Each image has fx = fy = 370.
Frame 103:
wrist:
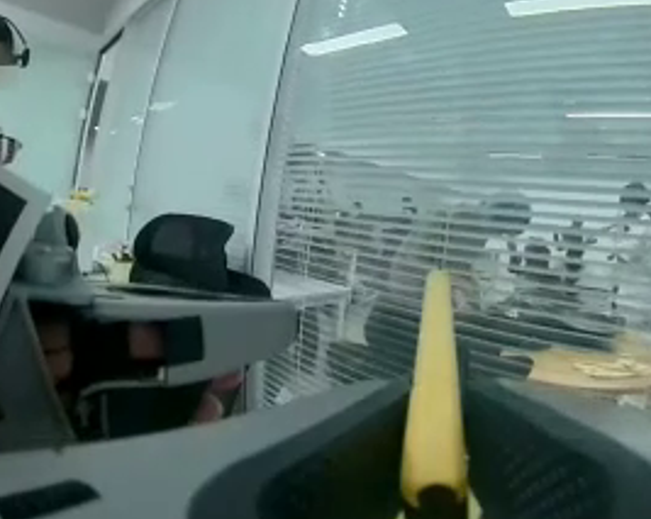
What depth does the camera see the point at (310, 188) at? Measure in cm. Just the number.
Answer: 85.7
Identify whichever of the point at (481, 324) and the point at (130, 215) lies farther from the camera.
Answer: point at (130, 215)
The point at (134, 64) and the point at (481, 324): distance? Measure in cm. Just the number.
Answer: 230.6
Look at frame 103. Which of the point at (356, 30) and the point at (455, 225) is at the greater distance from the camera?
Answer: point at (356, 30)
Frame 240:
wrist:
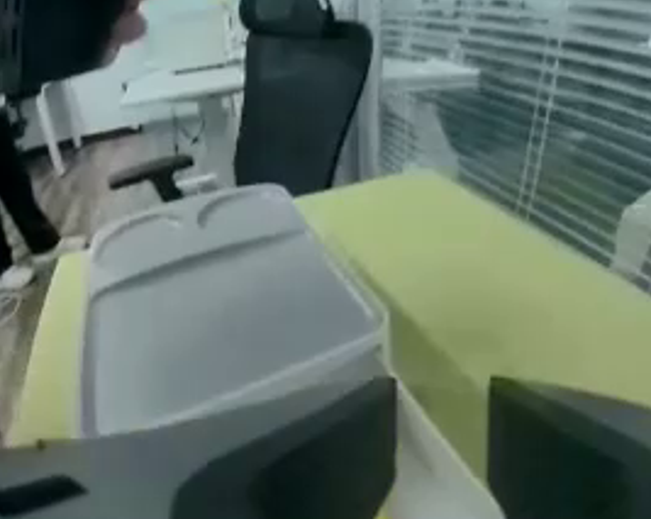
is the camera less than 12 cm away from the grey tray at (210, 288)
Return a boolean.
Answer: false
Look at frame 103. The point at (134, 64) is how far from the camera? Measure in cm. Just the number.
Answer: 196.7
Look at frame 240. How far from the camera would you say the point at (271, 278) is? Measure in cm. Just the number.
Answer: 27.9
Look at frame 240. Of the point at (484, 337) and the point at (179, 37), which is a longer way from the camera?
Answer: point at (179, 37)
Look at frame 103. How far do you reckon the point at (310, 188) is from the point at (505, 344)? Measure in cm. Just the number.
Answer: 54.2
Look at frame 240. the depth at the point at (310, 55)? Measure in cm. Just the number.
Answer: 77.1
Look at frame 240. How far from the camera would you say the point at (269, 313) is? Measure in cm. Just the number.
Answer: 25.2
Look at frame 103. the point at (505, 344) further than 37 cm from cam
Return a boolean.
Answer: true
